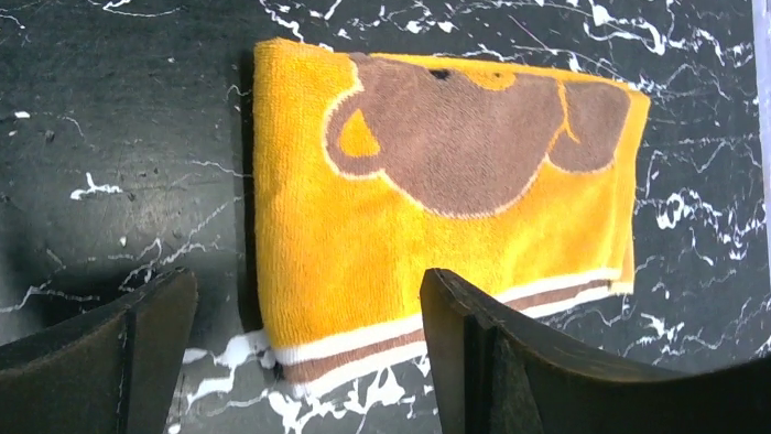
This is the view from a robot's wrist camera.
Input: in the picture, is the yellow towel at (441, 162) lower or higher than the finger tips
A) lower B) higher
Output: B)
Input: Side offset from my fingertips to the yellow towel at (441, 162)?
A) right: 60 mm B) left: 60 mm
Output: A)
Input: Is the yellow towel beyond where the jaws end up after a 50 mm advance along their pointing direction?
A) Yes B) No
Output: A)
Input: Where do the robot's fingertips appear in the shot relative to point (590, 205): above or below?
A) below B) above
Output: A)
